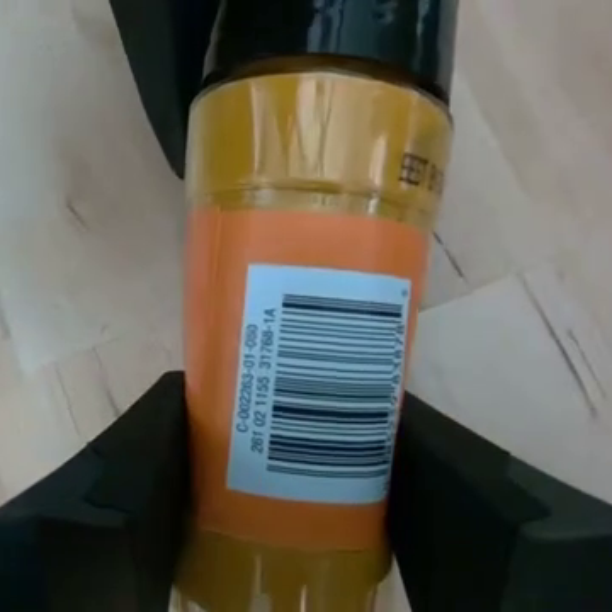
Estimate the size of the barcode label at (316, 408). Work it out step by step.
True size ≈ 3.2 cm
Endpoints: (308, 500), (330, 271)
Apparent size = √((330 - 308)² + (500 - 271)²) = 230 px
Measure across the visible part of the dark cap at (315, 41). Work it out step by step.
True size ≈ 3.6 cm
Endpoints: (213, 35), (452, 51)
Apparent size = √((452 - 213)² + (51 - 35)²) = 240 px
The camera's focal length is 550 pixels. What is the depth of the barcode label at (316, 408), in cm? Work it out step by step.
Depth = focal length · true size / apparent size = 550 · 3.2 / 230 = 7.7 cm
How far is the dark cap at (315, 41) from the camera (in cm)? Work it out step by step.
Depth = focal length · true size / apparent size = 550 · 3.6 / 240 = 8.2 cm
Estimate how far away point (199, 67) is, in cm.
9.6
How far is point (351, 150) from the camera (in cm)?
7.5
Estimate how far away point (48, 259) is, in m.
0.151
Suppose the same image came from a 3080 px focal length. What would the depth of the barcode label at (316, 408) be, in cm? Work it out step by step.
Depth = focal length · true size / apparent size = 3080 · 3.2 / 230 = 42.9 cm
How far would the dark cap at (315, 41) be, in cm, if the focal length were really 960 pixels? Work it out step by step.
Depth = focal length · true size / apparent size = 960 · 3.6 / 240 = 14.4 cm
